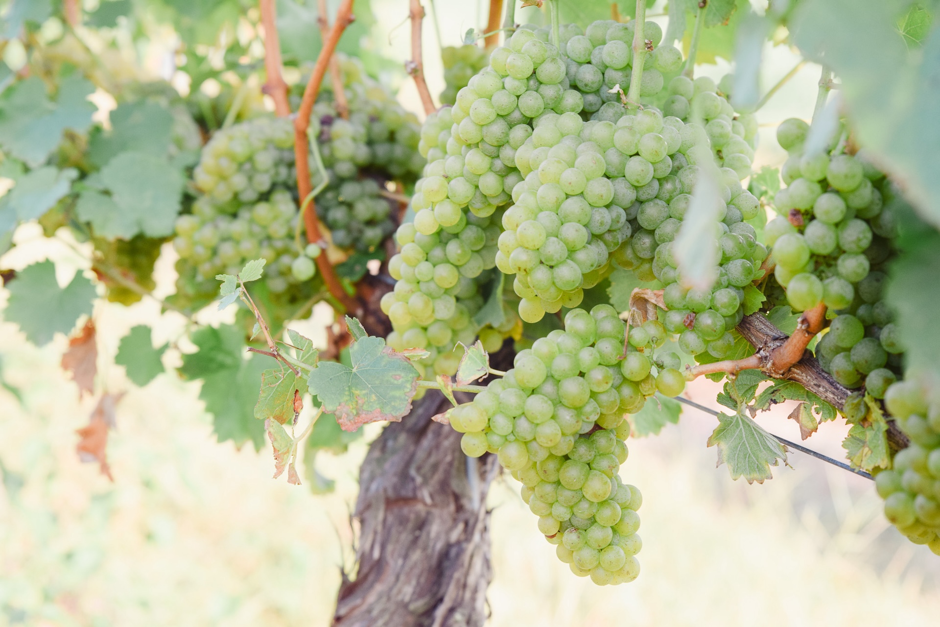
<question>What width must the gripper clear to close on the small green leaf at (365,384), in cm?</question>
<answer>4.4</answer>
